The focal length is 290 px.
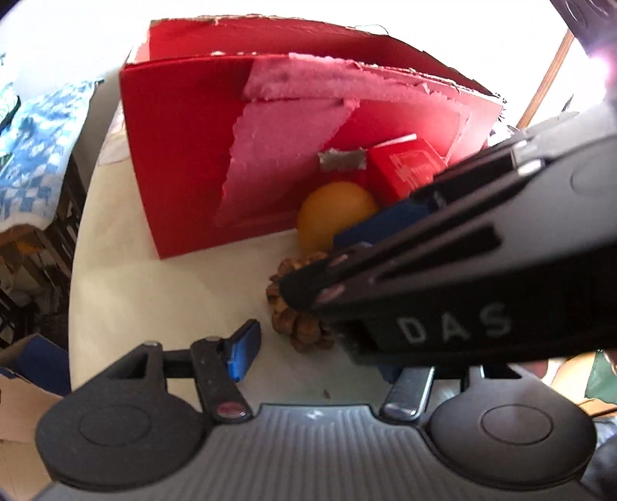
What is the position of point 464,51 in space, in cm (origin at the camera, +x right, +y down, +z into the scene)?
(52.2, -73.3, 73.1)

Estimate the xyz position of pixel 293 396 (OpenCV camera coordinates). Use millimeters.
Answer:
(-13, 76, 143)

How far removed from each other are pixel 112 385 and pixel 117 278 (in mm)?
130

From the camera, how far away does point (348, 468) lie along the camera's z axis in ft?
0.142

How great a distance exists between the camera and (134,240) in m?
0.176

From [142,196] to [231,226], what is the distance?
0.064 metres

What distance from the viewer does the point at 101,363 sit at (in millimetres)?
123

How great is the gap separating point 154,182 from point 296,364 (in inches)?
4.93

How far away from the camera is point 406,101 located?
0.155 m

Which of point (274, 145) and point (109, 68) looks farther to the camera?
point (109, 68)

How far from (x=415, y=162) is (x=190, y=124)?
0.407ft

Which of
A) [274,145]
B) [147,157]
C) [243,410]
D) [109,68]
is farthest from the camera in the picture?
[109,68]

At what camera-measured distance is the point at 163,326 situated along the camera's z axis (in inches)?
5.82

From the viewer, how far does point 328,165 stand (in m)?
0.174

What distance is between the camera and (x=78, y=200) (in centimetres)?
43.4

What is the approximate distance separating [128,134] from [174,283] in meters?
0.098

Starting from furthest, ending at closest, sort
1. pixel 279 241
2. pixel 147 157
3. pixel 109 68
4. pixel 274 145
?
pixel 109 68 → pixel 279 241 → pixel 274 145 → pixel 147 157

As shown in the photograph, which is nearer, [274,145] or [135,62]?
[135,62]

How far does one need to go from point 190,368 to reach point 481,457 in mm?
93

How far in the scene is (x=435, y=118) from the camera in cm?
17.9

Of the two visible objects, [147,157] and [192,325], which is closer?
[147,157]

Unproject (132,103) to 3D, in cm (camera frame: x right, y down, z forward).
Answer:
(-7.8, -6.5, 8.9)

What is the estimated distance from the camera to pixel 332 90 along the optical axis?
0.425 feet
